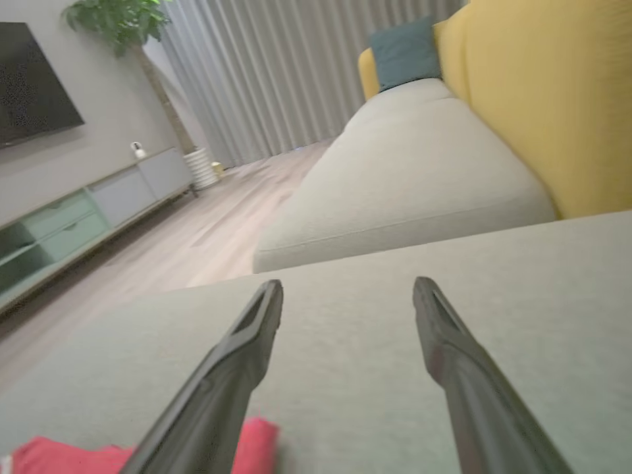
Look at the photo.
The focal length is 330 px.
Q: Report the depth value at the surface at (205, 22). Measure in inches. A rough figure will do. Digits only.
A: 141
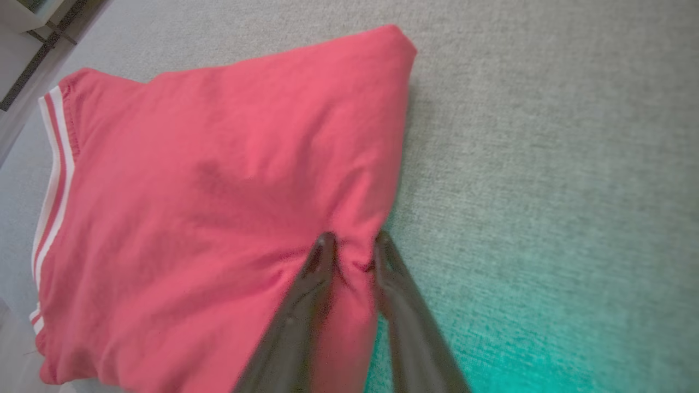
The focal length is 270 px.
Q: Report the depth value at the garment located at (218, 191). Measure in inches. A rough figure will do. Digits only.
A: 4
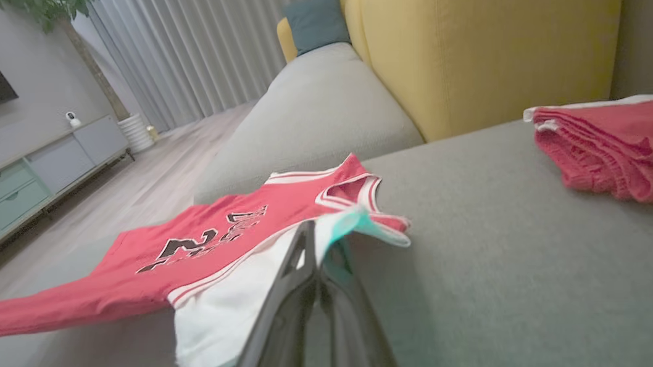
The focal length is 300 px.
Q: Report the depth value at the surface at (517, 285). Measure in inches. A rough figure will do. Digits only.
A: 8
